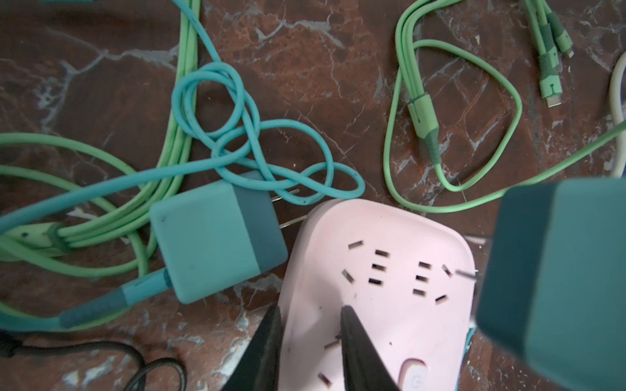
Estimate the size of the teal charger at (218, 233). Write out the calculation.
Physical span ≈ 3.9 cm
Opposite edges: (202, 186), (235, 283)
Span in pixels = √((235 - 202)² + (283 - 186)²) = 102 px
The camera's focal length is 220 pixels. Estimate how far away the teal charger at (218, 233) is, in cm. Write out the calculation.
Distance = focal length × physical span / span in pixels = 220 × 3.9 / 102 = 8.4 cm
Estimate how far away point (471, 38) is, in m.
0.162
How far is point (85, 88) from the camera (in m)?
0.101
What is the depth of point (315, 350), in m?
0.094
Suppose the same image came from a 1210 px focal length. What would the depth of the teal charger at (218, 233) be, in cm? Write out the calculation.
Distance = focal length × physical span / span in pixels = 1210 × 3.9 / 102 = 46.3 cm
